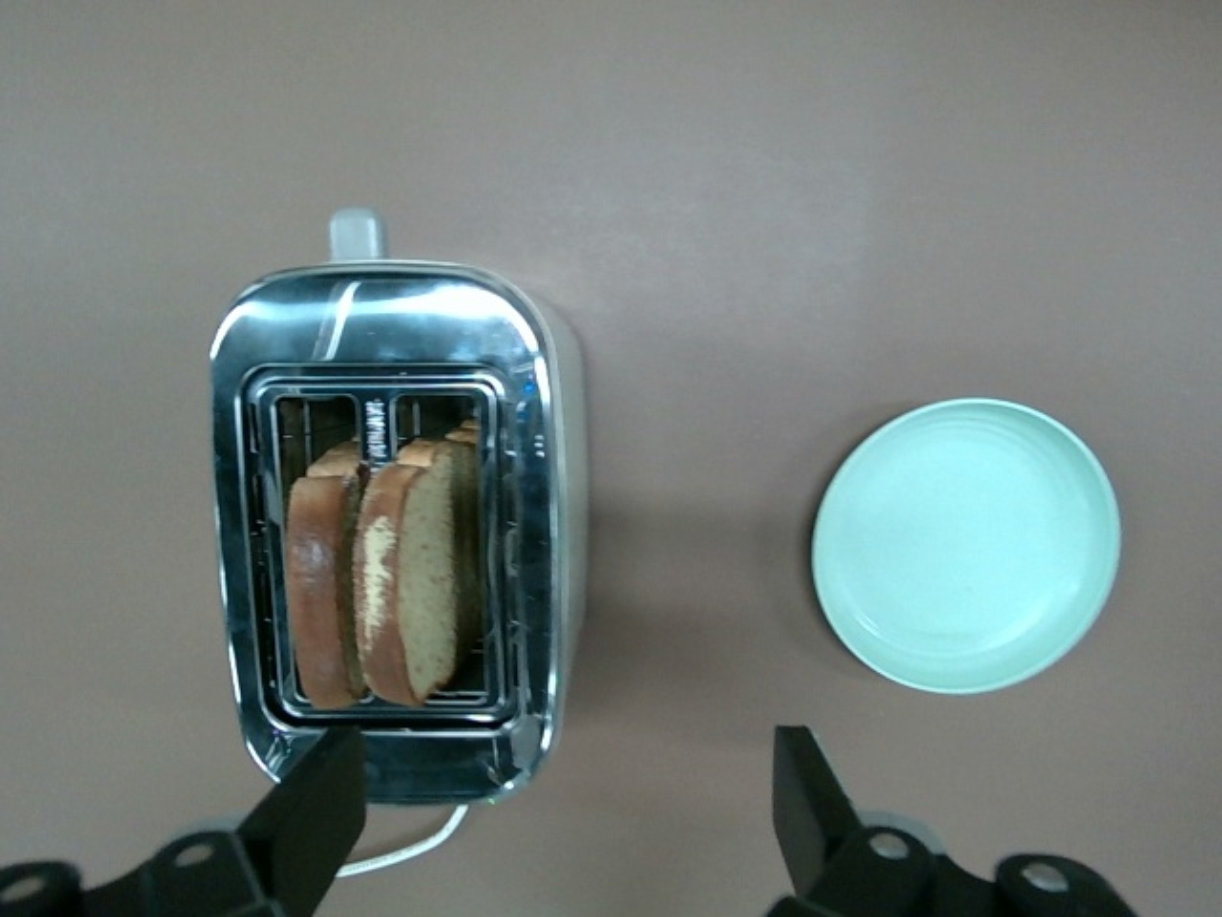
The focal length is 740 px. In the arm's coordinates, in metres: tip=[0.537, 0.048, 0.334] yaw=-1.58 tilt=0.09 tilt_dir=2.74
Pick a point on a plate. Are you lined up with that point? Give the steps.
Plate: pixel (965, 554)
Going straight down, the gripper lands at: (619, 472)
Error right in the image: about 0.234 m
Error up in the image: about -0.061 m
Image right, in the arm's axes = (cos(yaw), sin(yaw)) = (cos(-1.58), sin(-1.58)) = (-0.009, -1.000)
Image up, in the arm's axes = (-sin(yaw), cos(yaw)) = (1.000, -0.009)
Move = error right * image right + error up * image up = 0.234 * (-0.009, -1.000) + (-0.061) * (1.000, -0.009) = (-0.063, -0.233) m
New position = tip + move = (0.537, 0.048) + (-0.063, -0.233) = (0.474, -0.185) m
Length of the move = sqrt((-0.063)^2 + (-0.233)^2) = 0.241 m
Lined up (within 0.02 m)? 0.241 >= 0.02, so no
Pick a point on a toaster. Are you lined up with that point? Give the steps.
Toaster: pixel (367, 348)
Going straight down, the gripper lands at: (619, 472)
Error right in the image: about -0.097 m
Error up in the image: about 0.088 m
Image right, in the arm's axes = (cos(yaw), sin(yaw)) = (cos(-1.58), sin(-1.58)) = (-0.009, -1.000)
Image up, in the arm's axes = (-sin(yaw), cos(yaw)) = (1.000, -0.009)
Move = error right * image right + error up * image up = -0.097 * (-0.009, -1.000) + 0.088 * (1.000, -0.009) = (0.089, 0.096) m
New position = tip + move = (0.537, 0.048) + (0.089, 0.096) = (0.626, 0.144) m
Length of the move = sqrt(0.089^2 + 0.096^2) = 0.131 m
Lined up (within 0.02 m)? 0.131 >= 0.02, so no
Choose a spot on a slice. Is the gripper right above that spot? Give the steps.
Slice: pixel (325, 497)
Going straight down, the gripper lands at: (619, 472)
Error right in the image: about -0.107 m
Error up in the image: about 0.031 m (measured in the arm's xy plane; from this camera angle, the point appears below the landing spot)
Image right, in the arm's axes = (cos(yaw), sin(yaw)) = (cos(-1.58), sin(-1.58)) = (-0.009, -1.000)
Image up, in the arm's axes = (-sin(yaw), cos(yaw)) = (1.000, -0.009)
Move = error right * image right + error up * image up = -0.107 * (-0.009, -1.000) + 0.031 * (1.000, -0.009) = (0.032, 0.107) m
New position = tip + move = (0.537, 0.048) + (0.032, 0.107) = (0.569, 0.155) m
Length of the move = sqrt(0.032^2 + 0.107^2) = 0.112 m
Lined up (within 0.02 m)? 0.112 >= 0.02, so no
